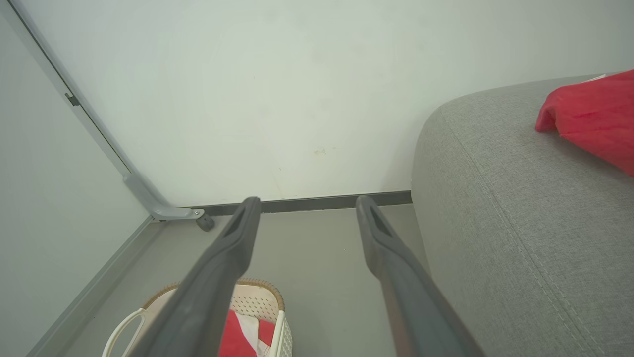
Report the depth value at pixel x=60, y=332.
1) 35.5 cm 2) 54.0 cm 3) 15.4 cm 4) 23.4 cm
2) 54.0 cm

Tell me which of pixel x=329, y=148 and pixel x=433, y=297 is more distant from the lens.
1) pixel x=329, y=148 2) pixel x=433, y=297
1) pixel x=329, y=148

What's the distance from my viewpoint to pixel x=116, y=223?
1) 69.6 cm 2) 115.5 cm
1) 69.6 cm

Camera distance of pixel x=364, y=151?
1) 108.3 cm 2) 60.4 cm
2) 60.4 cm

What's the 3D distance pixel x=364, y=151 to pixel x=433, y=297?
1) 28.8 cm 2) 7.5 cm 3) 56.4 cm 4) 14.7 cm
3) 56.4 cm

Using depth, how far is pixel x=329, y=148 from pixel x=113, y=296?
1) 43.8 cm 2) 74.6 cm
2) 74.6 cm

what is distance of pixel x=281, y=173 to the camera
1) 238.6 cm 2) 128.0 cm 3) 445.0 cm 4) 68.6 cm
4) 68.6 cm

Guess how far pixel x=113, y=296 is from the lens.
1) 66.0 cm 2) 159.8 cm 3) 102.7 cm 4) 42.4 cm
1) 66.0 cm

